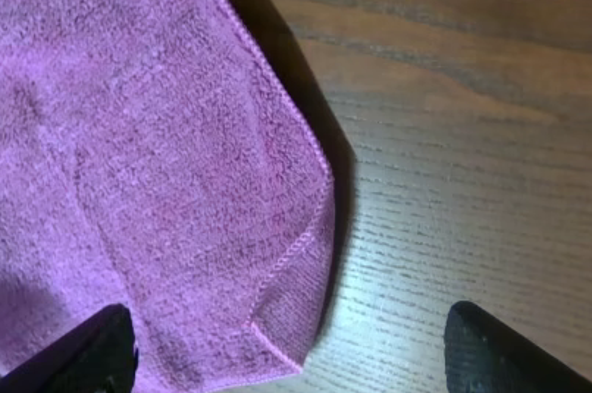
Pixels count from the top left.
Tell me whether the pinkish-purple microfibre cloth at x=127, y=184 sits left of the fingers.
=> yes
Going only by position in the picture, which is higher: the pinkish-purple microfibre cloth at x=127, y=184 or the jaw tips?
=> the pinkish-purple microfibre cloth at x=127, y=184
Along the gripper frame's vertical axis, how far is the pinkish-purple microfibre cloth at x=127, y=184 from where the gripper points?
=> 3.7 cm down
